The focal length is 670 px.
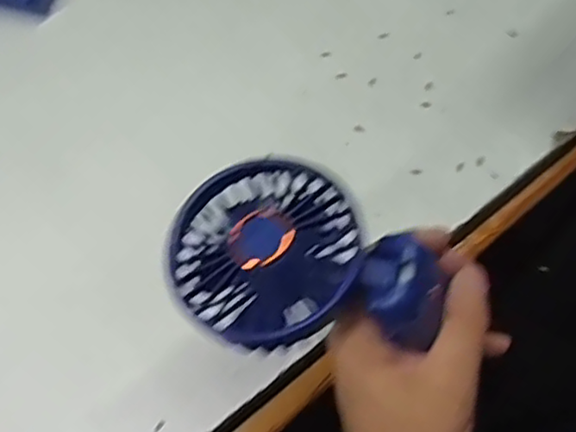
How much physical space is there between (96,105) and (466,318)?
321 mm

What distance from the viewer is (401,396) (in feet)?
0.99

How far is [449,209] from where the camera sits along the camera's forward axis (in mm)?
433

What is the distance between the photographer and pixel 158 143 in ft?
1.58

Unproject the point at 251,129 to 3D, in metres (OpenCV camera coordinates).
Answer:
(-0.024, -0.059, 0.463)

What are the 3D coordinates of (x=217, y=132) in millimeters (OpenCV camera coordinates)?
(-47, -57, 464)

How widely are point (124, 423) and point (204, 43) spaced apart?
267 millimetres

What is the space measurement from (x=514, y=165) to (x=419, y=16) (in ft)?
0.42

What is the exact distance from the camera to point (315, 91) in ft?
1.51

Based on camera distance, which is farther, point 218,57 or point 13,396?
point 218,57

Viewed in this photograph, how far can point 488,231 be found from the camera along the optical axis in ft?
1.47

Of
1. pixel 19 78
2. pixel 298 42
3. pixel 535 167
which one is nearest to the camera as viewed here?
pixel 535 167

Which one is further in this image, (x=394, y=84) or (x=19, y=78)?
(x=19, y=78)

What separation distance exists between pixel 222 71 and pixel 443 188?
0.18 metres

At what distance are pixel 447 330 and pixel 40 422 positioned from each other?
264mm

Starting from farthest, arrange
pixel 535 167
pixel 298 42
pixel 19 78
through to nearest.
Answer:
pixel 19 78 > pixel 298 42 > pixel 535 167

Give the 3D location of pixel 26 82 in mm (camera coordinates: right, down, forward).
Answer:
(-195, -101, 526)

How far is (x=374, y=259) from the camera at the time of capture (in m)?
0.30

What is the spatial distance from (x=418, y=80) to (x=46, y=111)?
27.2cm

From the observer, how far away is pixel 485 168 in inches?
17.46

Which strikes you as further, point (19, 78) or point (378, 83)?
point (19, 78)

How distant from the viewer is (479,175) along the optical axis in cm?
44.1

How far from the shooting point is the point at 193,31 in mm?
510
